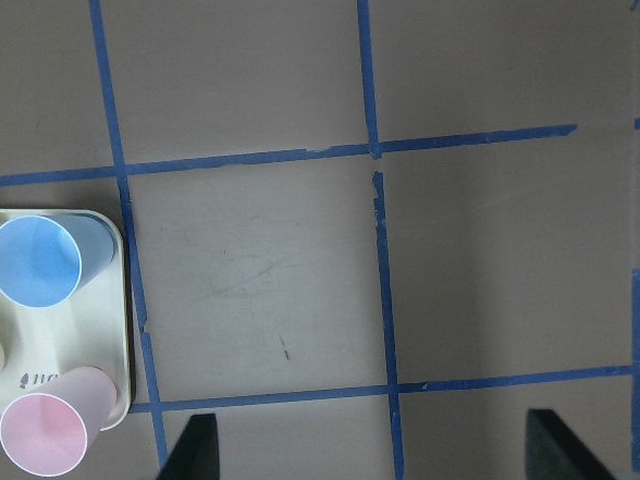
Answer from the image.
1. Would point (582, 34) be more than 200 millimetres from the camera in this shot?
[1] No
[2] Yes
2
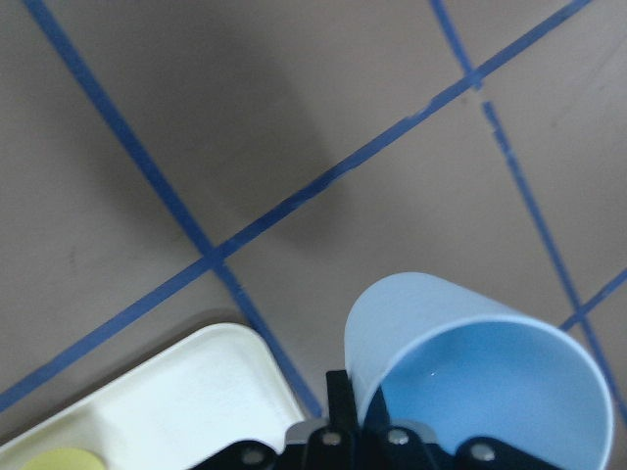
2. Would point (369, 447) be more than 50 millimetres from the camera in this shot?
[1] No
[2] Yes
2
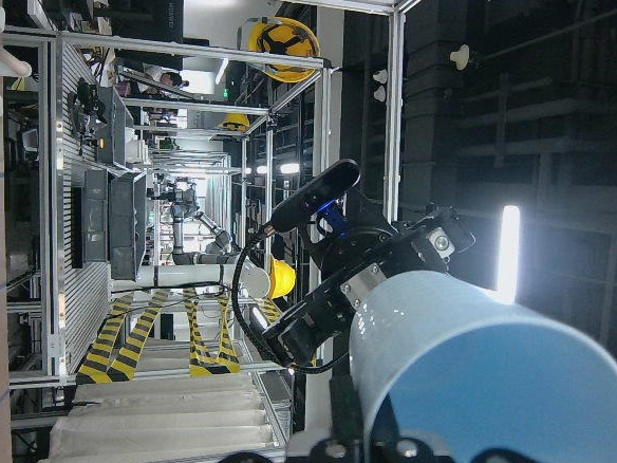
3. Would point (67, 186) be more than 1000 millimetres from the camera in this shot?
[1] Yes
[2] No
1
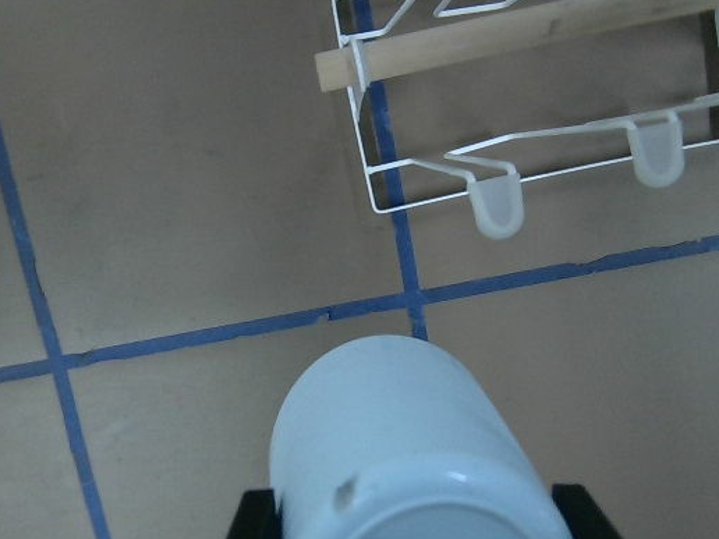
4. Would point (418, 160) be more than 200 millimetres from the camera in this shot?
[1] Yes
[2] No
1
